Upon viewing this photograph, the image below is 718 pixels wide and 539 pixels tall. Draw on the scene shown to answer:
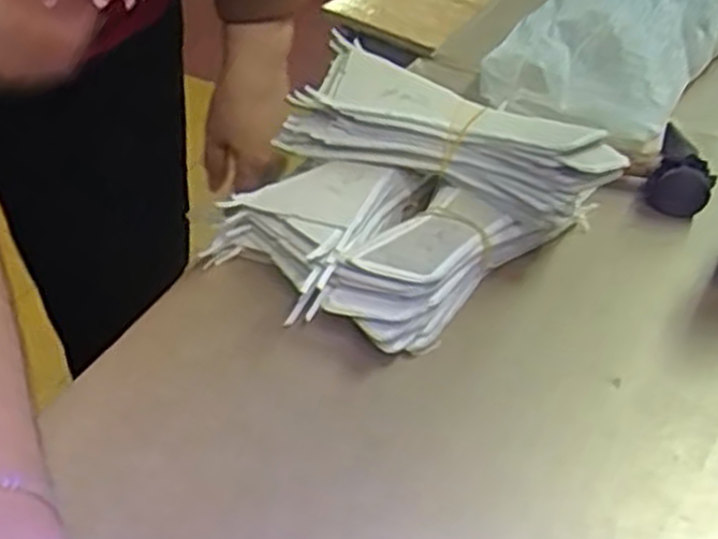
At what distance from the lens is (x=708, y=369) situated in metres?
0.432

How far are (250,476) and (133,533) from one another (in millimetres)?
54

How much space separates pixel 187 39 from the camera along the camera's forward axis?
0.710 m

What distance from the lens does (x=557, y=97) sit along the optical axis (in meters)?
0.593

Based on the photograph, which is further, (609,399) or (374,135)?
(374,135)

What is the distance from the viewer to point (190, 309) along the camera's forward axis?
0.445 metres

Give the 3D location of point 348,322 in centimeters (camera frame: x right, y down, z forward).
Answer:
(-0.5, 2.7, 43.6)

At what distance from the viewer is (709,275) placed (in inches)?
19.47

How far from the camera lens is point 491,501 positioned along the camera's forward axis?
1.199ft

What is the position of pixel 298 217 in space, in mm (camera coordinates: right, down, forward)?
(-32, -27, 455)

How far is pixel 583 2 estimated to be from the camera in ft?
2.125

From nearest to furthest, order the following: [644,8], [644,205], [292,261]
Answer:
[292,261]
[644,205]
[644,8]

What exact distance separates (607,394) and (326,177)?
193mm

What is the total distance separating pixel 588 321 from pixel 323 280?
5.61 inches

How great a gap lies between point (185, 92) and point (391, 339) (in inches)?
15.90

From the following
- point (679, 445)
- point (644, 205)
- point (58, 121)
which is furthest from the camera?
point (58, 121)

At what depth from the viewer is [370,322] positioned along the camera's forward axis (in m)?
0.418

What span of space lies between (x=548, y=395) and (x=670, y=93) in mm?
286

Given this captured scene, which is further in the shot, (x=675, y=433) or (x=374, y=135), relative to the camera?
(x=374, y=135)

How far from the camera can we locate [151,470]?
0.366 metres

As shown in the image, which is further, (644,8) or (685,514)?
(644,8)

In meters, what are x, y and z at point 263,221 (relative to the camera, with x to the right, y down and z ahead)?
(-0.051, -0.025, 0.458)

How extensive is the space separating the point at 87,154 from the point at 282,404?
0.662m
